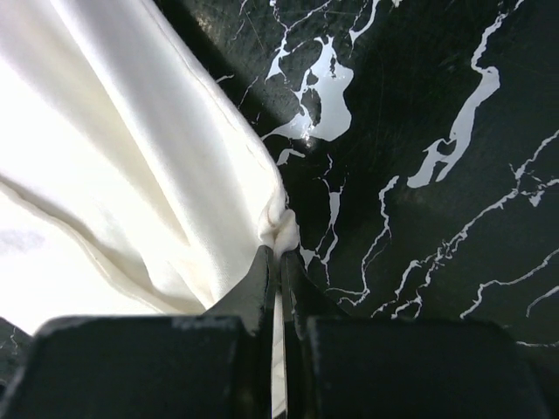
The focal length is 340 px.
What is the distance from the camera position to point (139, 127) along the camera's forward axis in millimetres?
130

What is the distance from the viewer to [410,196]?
0.149 meters

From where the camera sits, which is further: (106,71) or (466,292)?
(466,292)

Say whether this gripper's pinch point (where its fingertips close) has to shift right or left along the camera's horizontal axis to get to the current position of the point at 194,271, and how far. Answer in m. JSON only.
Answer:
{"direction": "left", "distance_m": 0.038}

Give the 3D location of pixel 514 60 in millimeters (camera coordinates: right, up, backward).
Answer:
(82, 54, -119)

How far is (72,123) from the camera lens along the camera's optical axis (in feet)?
0.455

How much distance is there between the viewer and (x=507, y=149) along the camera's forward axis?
0.132 m

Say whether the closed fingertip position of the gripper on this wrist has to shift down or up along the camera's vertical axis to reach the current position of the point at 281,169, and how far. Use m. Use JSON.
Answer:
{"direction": "up", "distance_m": 0.039}

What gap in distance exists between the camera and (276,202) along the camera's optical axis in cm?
13.2

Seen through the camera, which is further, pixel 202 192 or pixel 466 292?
pixel 466 292

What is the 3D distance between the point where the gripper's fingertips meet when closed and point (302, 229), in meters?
0.026

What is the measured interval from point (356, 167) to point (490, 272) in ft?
0.260

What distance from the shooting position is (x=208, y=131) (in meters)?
0.132

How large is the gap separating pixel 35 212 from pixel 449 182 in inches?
7.87

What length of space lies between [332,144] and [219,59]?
5.9 cm

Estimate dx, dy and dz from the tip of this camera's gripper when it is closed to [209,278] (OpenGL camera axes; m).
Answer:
(-0.031, -0.010, -0.003)

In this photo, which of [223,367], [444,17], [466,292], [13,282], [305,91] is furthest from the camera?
[13,282]

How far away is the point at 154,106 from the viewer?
5.05 inches

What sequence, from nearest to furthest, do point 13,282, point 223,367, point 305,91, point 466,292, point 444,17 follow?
point 223,367, point 444,17, point 305,91, point 466,292, point 13,282

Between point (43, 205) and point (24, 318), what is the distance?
98 mm

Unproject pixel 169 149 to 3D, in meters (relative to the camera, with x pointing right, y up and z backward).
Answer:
(-0.044, 0.025, -0.132)

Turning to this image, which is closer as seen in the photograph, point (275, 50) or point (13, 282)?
point (275, 50)

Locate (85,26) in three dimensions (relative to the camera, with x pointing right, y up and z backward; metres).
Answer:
(-0.071, 0.067, -0.121)

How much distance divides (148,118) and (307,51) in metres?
0.067

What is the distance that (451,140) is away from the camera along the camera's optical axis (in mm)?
135

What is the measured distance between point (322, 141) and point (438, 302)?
9.9 centimetres

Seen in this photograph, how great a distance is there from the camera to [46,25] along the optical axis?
5.20 inches
